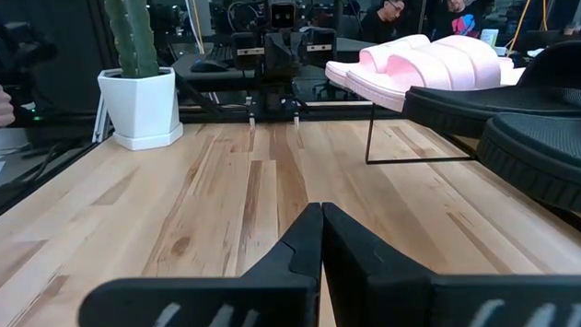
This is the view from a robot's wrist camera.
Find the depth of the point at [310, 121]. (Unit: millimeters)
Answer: 742 millimeters.
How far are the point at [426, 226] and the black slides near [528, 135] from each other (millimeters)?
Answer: 232 millimeters.
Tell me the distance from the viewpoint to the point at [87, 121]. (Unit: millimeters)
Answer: 730 millimeters.
